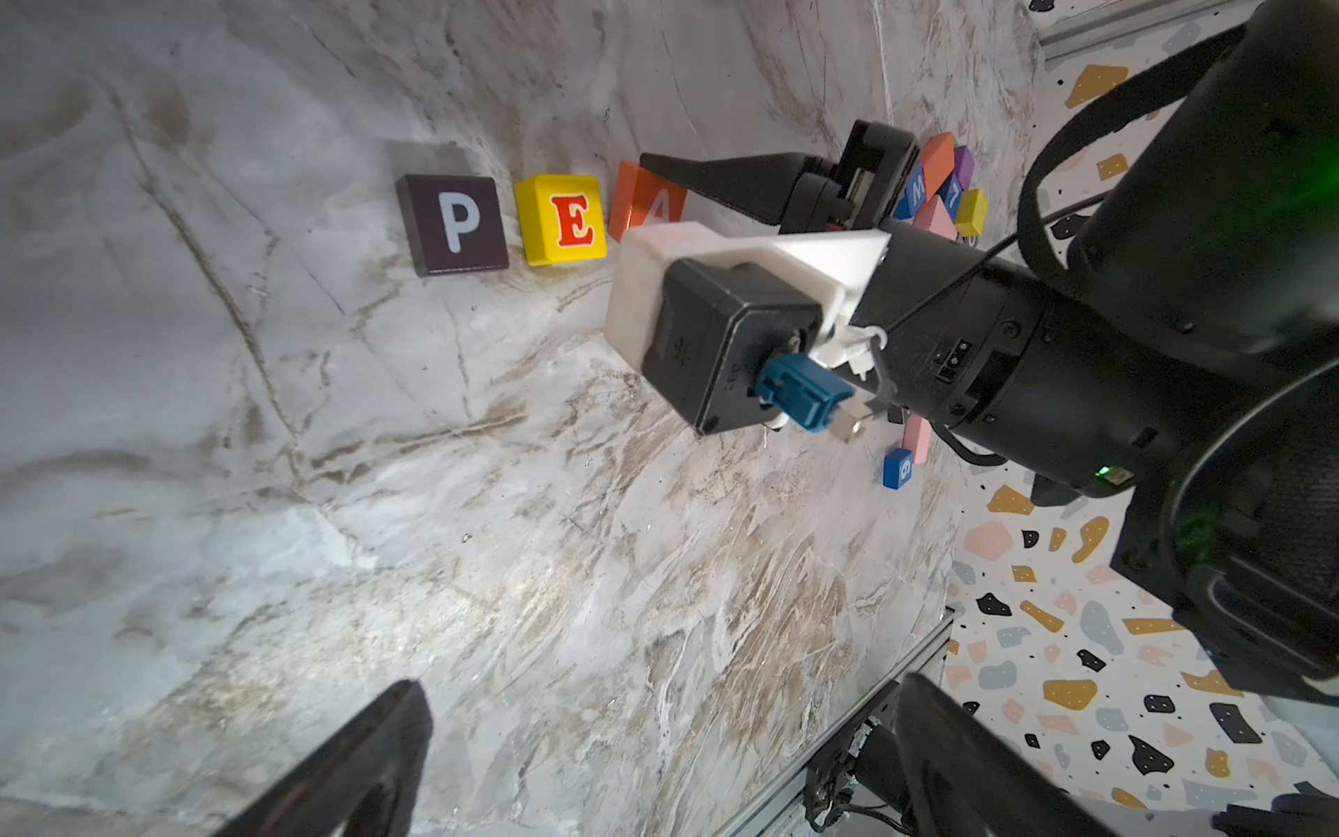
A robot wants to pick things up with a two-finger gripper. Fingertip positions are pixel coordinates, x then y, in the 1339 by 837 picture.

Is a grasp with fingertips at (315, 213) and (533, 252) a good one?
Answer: No

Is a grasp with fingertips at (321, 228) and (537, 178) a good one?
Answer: No

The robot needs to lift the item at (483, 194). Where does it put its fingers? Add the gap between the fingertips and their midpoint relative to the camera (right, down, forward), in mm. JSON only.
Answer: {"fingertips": [[437, 144], [483, 302]], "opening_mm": 51, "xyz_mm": [-74, -71, 173]}

